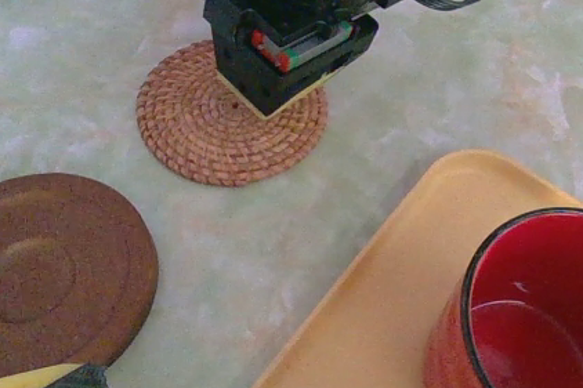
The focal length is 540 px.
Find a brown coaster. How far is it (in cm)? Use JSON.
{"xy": [201, 129], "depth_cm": 30.1}
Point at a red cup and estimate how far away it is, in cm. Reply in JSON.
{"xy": [569, 304], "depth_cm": 24.2}
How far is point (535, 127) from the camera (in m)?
0.33
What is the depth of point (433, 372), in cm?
21.9
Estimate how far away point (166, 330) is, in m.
0.25
